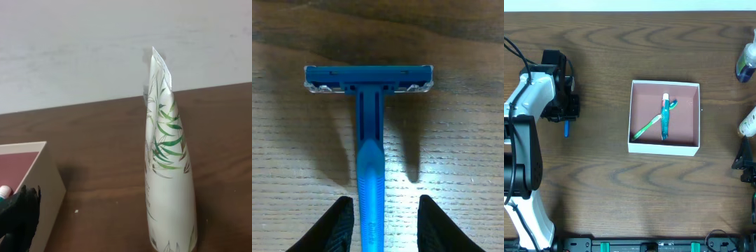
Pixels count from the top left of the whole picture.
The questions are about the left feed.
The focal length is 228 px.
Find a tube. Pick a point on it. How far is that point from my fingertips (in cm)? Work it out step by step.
Where the fingertips would meet: pixel (149, 208), depth ≈ 9.5 cm
Tube: pixel (169, 161), depth ≈ 16.8 cm
Ahead = object depth - fingertip depth = 16.8 - 9.5 = 7.3 cm
Right of the fingertips ≈ 1.4 cm
Down from the fingertips ≈ -0.8 cm
Distance = sqrt(ahead^2 + right^2 + down^2) = sqrt(7.3^2 + 1.4^2 + (-0.8)^2) = 7.5 cm
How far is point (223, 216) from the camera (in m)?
0.276
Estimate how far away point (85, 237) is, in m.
0.271
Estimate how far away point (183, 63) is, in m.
0.569
